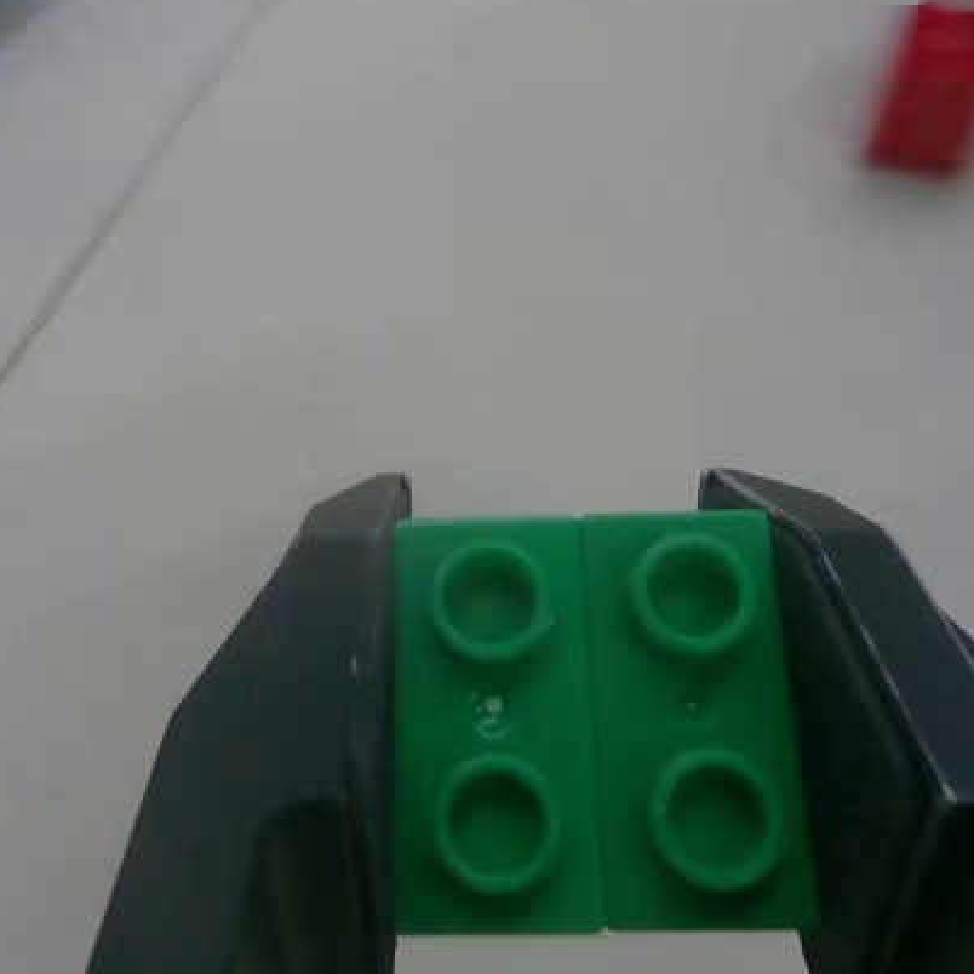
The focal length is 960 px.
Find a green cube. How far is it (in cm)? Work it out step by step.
Position in the image: (602, 752)
Edges: (683, 515), (711, 929)
Apparent size = sqrt((711 - 683)^2 + (929 - 515)^2) = 415 px
Actual size ≈ 3.1 cm
Depth = focal length * actual size / apparent size = 960 * 3.1 / 415 = 7.2 cm
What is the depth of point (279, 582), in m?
0.07
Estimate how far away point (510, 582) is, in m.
0.08
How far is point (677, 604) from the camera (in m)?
0.08
